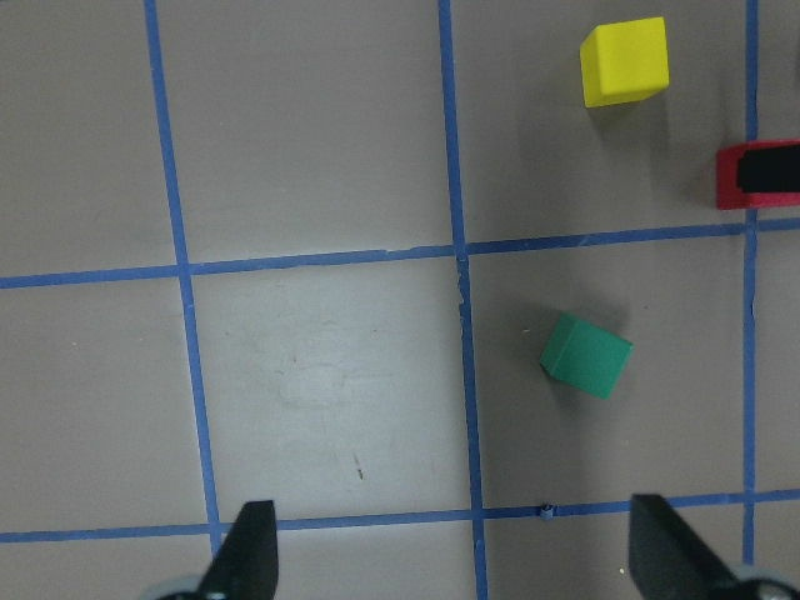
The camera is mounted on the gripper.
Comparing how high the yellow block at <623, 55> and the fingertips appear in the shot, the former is higher.
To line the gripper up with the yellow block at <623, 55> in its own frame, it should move 14.5 cm to the right and 20.6 cm up.
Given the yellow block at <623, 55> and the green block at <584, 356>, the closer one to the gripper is the green block.
